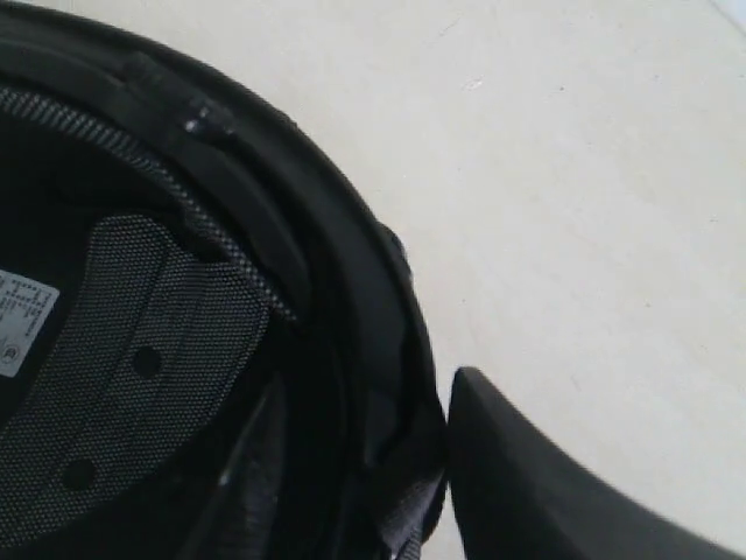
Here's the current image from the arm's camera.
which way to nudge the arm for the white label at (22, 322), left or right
left

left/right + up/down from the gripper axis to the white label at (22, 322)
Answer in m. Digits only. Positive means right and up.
[-0.134, -0.032]

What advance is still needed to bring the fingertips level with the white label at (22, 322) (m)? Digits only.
0.103

